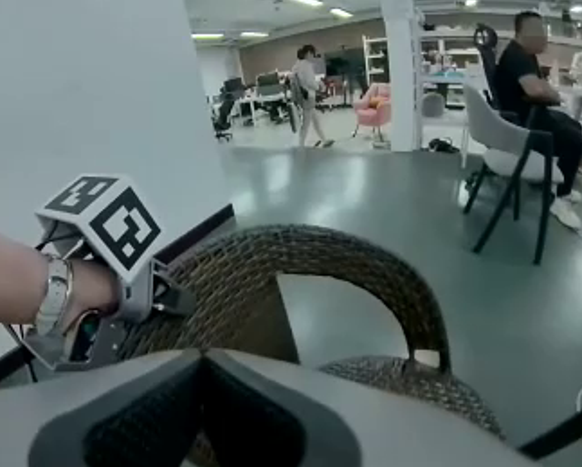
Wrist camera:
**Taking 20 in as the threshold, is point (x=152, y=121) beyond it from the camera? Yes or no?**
Yes

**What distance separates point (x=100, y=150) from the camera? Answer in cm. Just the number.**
92.8

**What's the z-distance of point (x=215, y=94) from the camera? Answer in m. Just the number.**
5.638

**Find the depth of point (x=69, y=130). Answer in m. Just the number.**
0.782

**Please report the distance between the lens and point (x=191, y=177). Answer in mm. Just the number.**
1486

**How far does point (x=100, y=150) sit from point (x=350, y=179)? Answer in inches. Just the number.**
76.0

